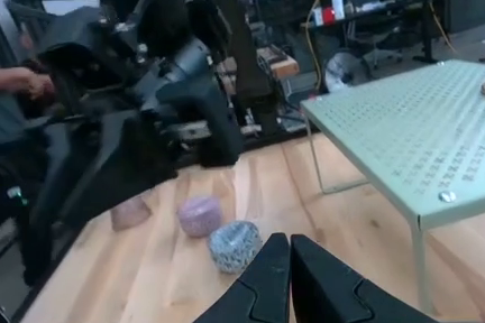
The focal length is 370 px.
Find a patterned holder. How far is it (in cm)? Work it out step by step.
Pixel: (234, 241)
Edges: (216, 263), (254, 225)
Apparent size = sqrt((254 - 216)^2 + (263 - 225)^2) = 54 px
Physical size ≈ 6.0 cm
Depth = focal length * physical size / apparent size = 370 * 6.0 / 54 = 41.1 cm
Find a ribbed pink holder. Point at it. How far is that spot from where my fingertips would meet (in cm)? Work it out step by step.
Where the fingertips would meet: pixel (296, 252), depth ≈ 10.9 cm
Ribbed pink holder: pixel (131, 211), depth ≈ 59.4 cm
Forward = object depth - fingertip depth = 59.4 - 10.9 = 48.5 cm
Right of the fingertips ≈ -22.0 cm
Down from the fingertips ≈ 1.5 cm
Total distance = sqrt(forward^2 + right^2 + down^2) = sqrt(48.5^2 + (-22.0)^2 + 1.5^2) = 53.3 cm
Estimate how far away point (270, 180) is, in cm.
61.4
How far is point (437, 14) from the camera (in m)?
4.41
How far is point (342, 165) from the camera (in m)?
0.59
